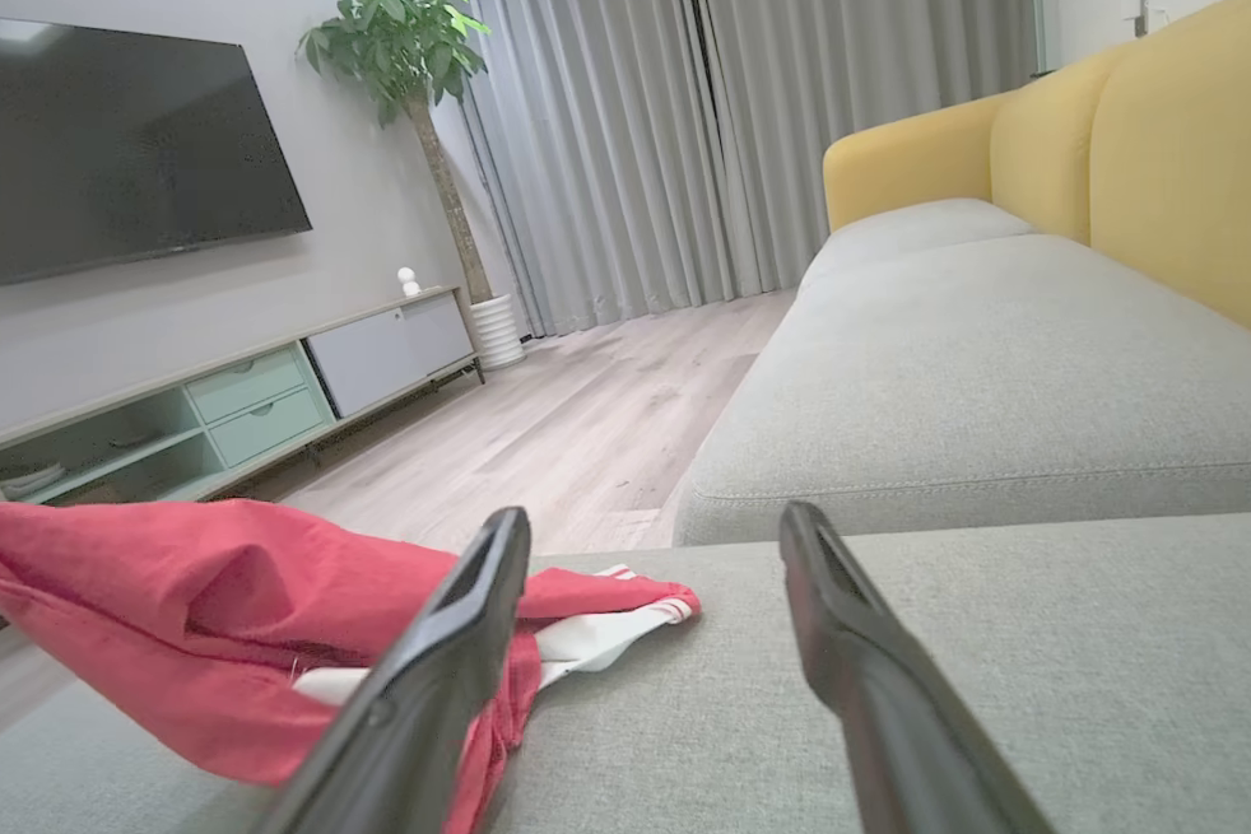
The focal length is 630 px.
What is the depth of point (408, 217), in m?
3.202
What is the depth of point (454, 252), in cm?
348.4
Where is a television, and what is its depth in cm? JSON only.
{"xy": [71, 133], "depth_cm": 182.0}
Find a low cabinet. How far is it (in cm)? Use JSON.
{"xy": [212, 413], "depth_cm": 191.6}
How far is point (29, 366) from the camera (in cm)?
176.9
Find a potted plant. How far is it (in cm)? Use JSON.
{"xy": [405, 29], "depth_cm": 279.2}
